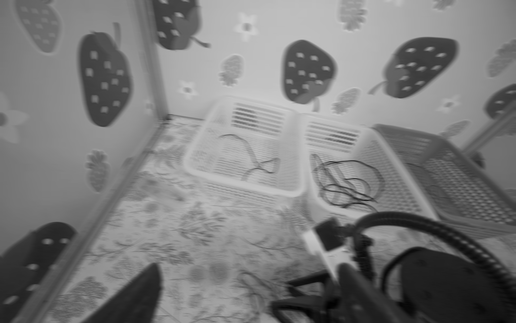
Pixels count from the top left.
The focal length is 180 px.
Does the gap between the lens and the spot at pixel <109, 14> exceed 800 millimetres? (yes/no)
no
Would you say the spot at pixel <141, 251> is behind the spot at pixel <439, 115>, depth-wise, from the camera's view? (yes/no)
no
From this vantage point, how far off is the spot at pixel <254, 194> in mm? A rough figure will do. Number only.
396
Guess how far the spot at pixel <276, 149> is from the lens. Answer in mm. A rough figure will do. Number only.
604
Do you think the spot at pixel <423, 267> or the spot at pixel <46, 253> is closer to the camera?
spot at pixel <423, 267>
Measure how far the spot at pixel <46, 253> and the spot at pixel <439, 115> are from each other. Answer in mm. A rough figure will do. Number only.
1141
